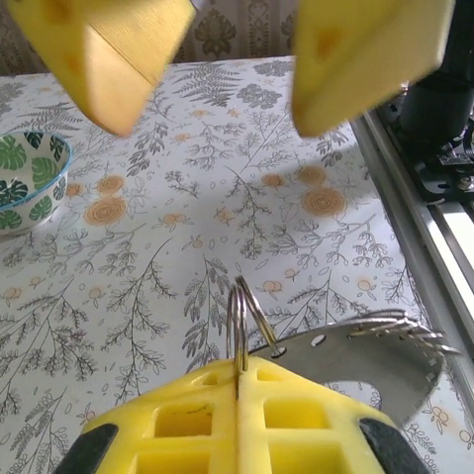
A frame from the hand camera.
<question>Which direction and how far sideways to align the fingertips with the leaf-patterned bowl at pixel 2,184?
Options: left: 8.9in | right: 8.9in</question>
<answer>left: 8.9in</answer>
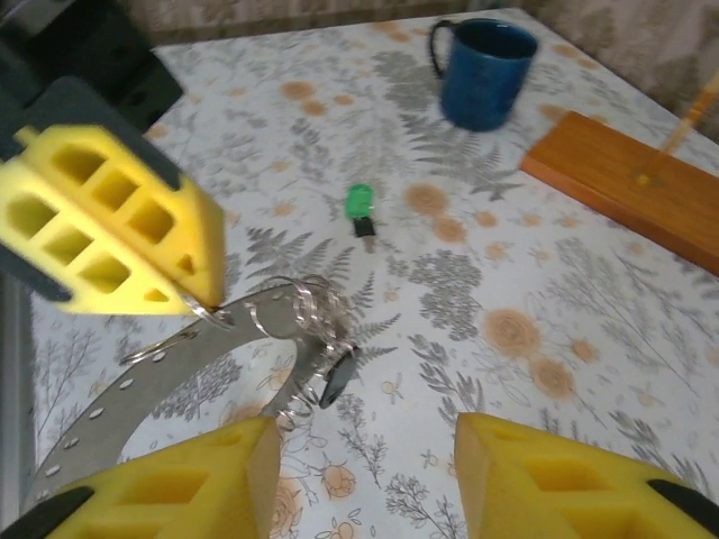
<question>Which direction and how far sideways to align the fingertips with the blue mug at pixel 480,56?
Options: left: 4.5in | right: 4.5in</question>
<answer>right: 4.5in</answer>
